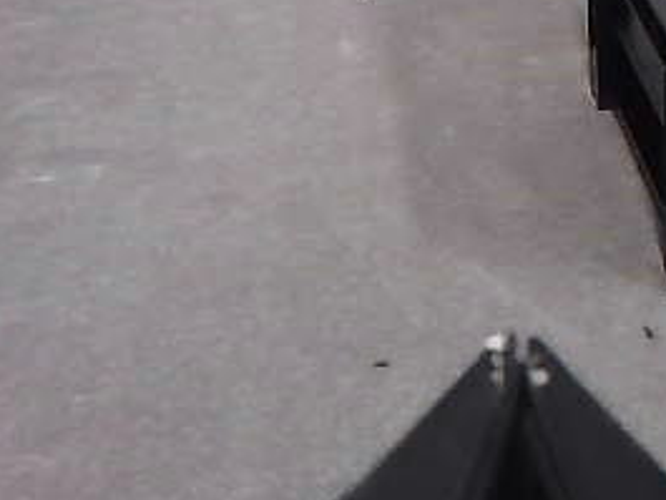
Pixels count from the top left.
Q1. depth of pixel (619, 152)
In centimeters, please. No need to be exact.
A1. 38 cm.

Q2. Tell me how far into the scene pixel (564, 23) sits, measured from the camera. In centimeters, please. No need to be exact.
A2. 46 cm.

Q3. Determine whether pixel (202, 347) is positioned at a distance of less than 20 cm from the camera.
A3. Nope.

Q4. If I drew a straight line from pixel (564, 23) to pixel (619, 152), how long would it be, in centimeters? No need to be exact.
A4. 10 cm.

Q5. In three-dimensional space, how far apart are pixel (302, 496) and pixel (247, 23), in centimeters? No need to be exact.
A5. 27 cm.

